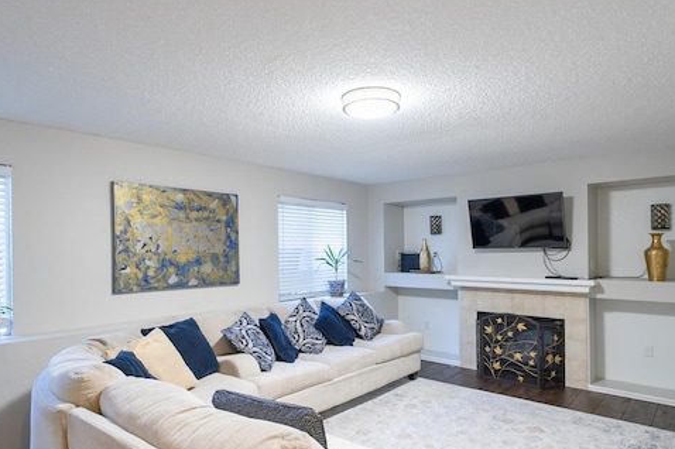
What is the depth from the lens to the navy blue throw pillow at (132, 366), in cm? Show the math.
Edge pixels: (116, 354), (153, 378)
True span across the line of sight ≈ 25.2 cm
Span in the image = sqrt((153 - 116)^2 + (378 - 354)^2) = 44 px
Focal length ≈ 430 px
Distance from the camera = focal length * true span / span in the image = 430 * 25.2 / 44 = 246.3 cm
